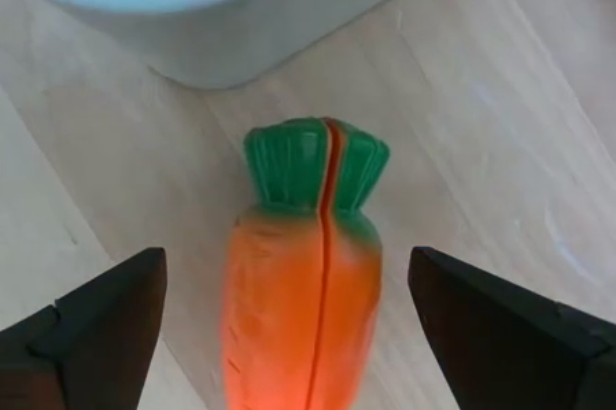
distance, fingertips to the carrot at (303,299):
1.7 cm
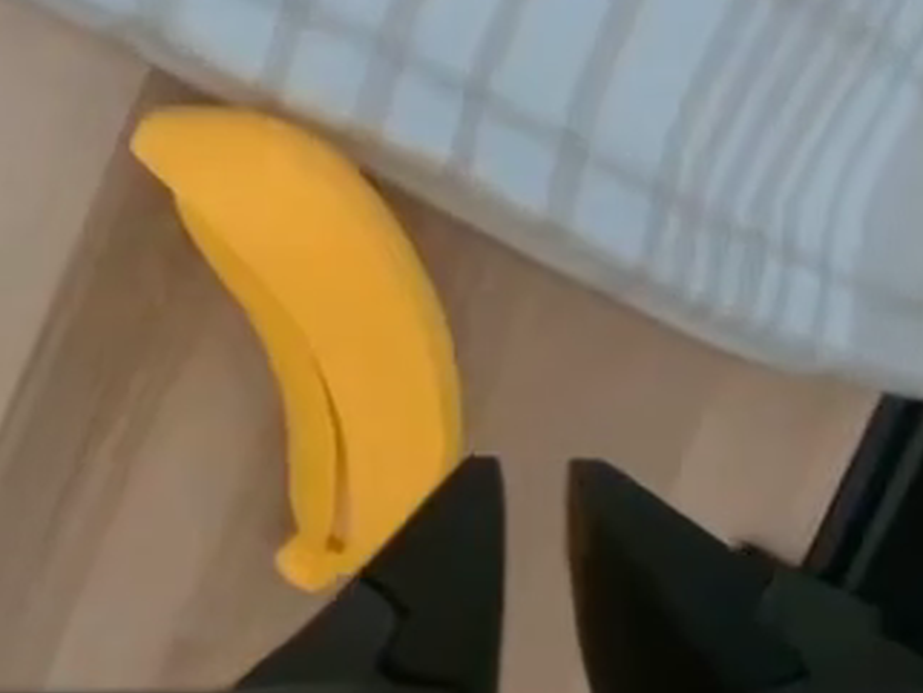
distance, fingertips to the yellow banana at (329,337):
7.0 cm
